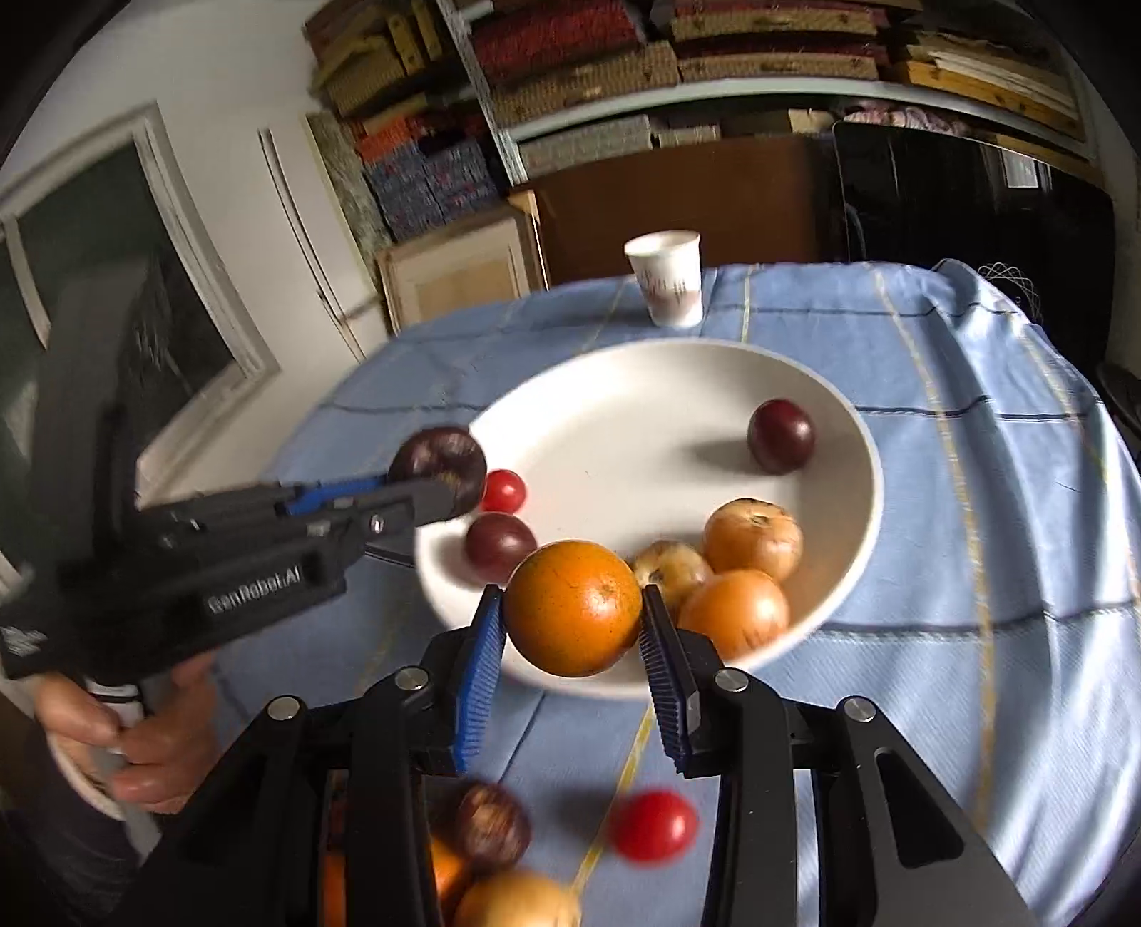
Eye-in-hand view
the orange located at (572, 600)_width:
35mm
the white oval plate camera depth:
292mm
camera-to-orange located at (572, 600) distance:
102mm
